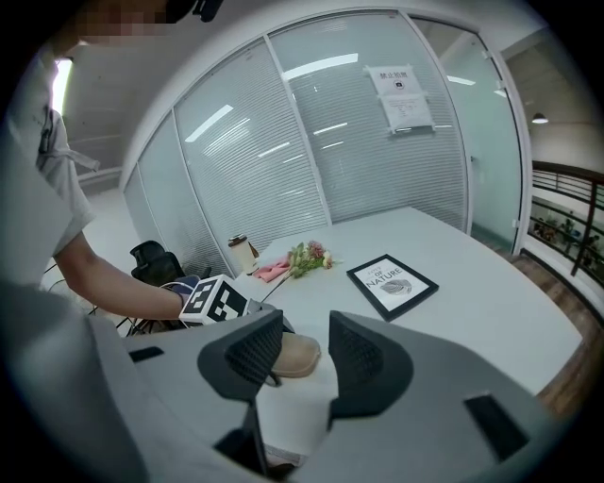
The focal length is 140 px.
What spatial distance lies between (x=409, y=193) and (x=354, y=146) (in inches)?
18.24

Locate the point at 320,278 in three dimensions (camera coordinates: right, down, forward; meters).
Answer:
(0.050, 0.119, 0.451)

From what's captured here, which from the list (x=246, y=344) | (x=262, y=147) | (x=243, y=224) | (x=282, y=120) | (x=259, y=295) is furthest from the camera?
(x=243, y=224)

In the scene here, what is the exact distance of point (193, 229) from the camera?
1.275 meters

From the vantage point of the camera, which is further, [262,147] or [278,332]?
[262,147]

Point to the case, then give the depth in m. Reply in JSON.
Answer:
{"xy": [300, 353], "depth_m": 0.200}

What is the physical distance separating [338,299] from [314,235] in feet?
1.811

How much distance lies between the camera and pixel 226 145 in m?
0.884

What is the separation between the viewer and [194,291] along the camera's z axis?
6.74 inches

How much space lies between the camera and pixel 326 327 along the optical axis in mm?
279

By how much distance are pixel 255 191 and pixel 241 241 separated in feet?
1.831

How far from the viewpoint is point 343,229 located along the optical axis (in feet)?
2.621

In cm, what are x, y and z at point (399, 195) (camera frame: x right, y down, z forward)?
(61.3, -29.9, 80.4)

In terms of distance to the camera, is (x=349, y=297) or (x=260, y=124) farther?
(x=260, y=124)

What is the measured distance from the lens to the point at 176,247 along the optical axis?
147.0cm

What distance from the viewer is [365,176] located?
0.810 metres

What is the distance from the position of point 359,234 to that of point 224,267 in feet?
4.475

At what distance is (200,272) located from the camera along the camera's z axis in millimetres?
1525
